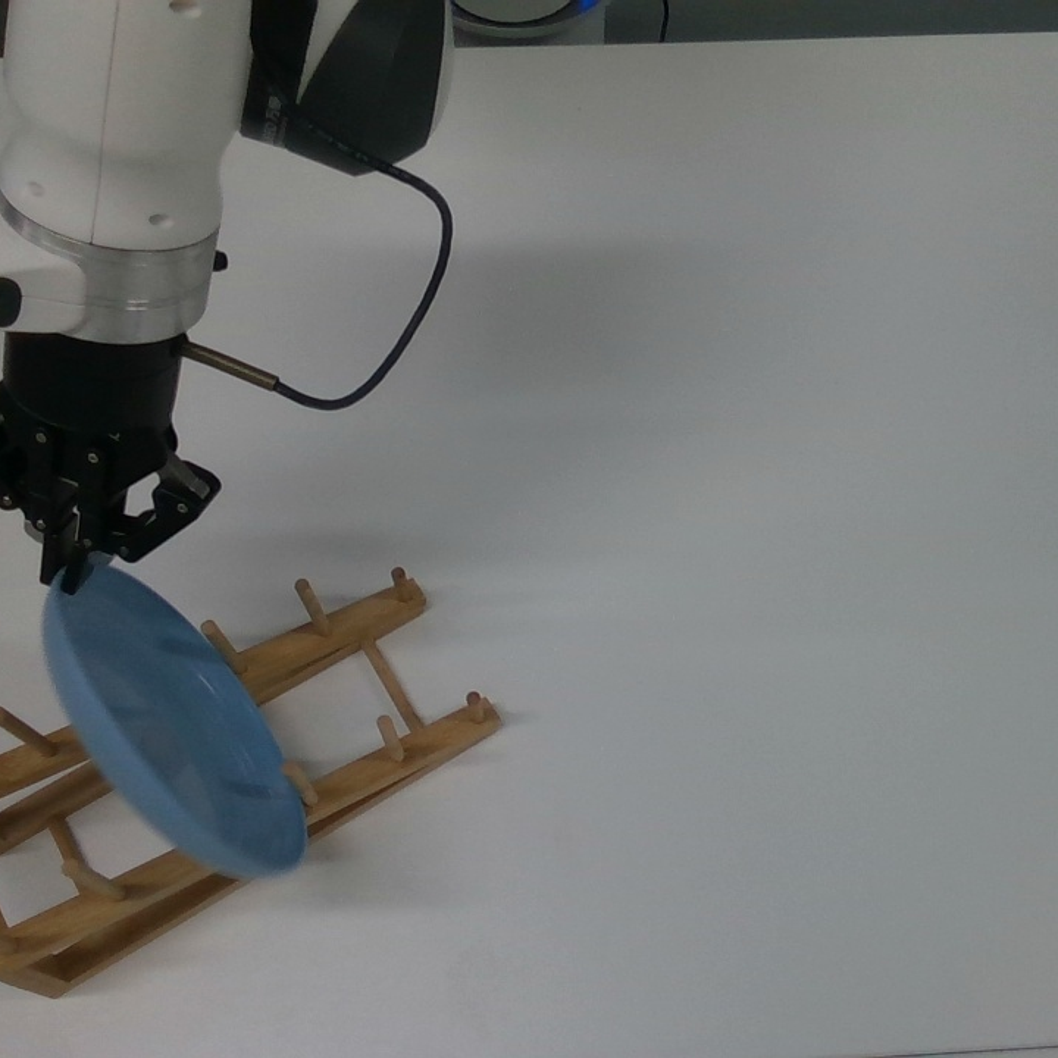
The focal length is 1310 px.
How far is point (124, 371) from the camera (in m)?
0.57
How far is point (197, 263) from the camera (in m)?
0.55
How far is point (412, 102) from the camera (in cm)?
57.9
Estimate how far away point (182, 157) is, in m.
0.50
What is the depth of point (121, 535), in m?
0.64
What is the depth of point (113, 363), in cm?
56.1
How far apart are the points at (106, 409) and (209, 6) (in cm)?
18.8
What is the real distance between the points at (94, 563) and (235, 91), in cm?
27.2
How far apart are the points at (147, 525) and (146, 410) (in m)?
0.07
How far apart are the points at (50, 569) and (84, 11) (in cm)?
31.4
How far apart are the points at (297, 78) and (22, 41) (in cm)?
11.8
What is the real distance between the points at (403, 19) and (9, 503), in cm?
30.4
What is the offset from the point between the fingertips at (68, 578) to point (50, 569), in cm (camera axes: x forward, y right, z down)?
-1.2, -0.4, -0.5
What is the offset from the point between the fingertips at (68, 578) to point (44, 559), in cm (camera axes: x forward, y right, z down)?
-2.1, -0.3, -1.0
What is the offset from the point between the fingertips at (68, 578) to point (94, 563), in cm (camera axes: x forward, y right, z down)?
-2.0, 2.2, -0.8
